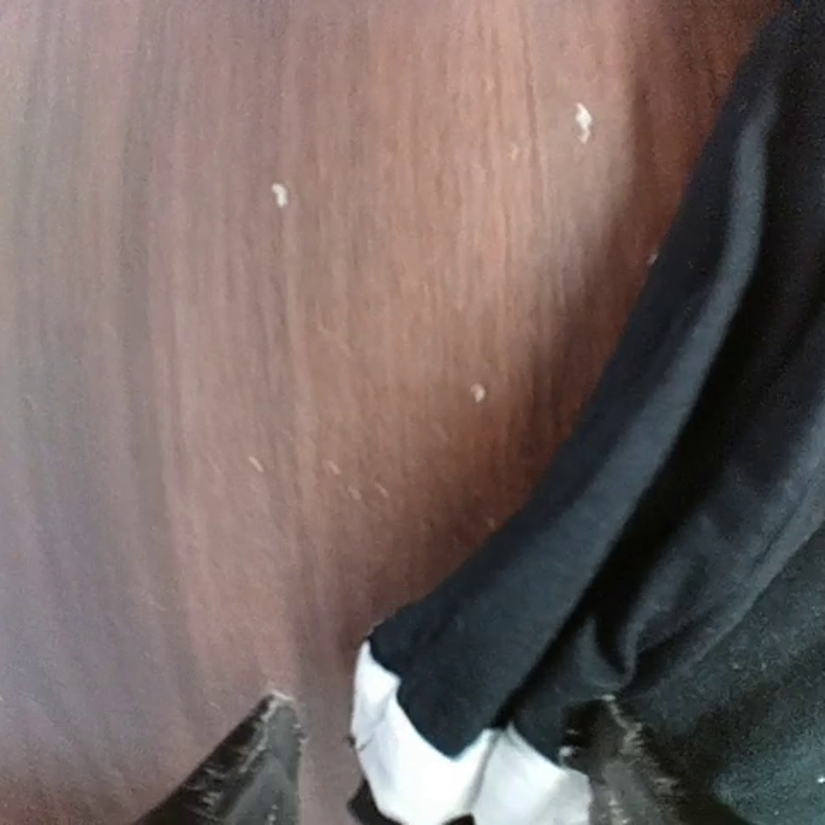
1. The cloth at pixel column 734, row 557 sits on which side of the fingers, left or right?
right
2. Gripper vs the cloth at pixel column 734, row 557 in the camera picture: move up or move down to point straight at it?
up
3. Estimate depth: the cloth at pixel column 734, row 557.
79 mm
